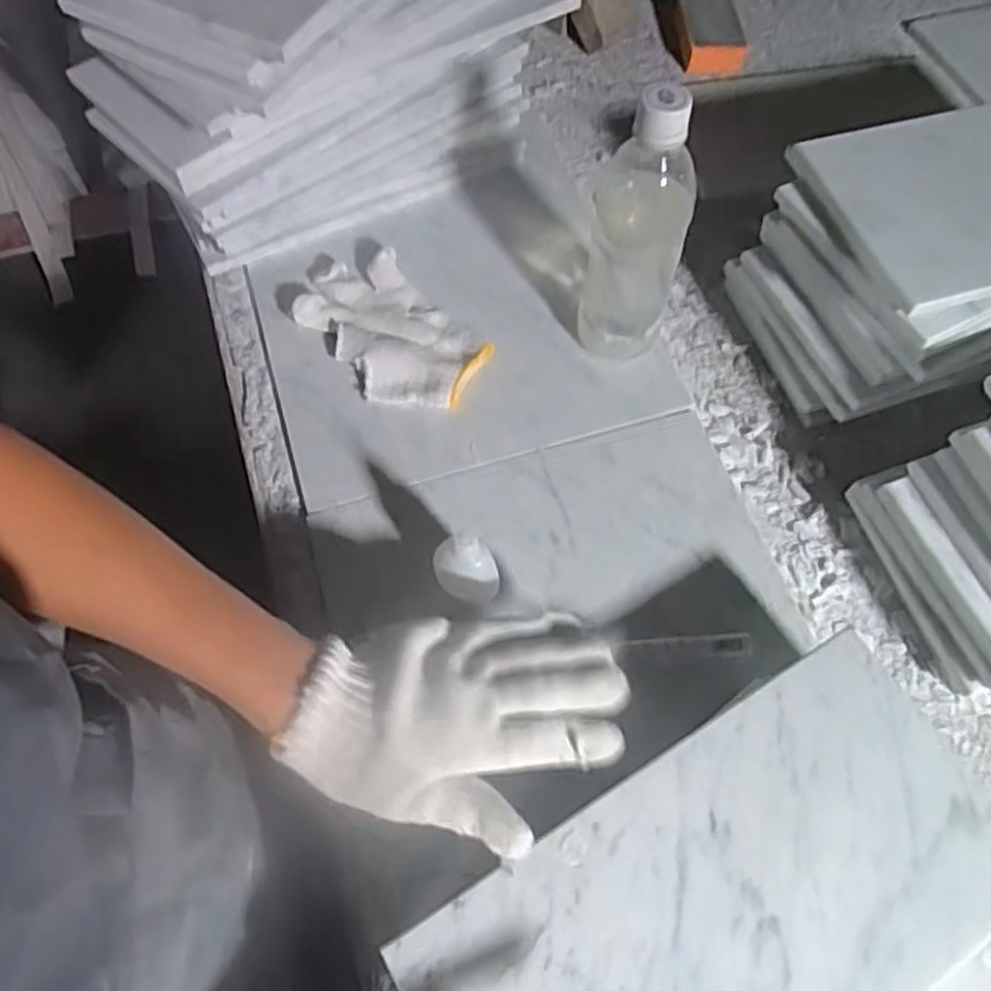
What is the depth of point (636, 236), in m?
0.502
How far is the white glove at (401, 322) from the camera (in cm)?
60.3
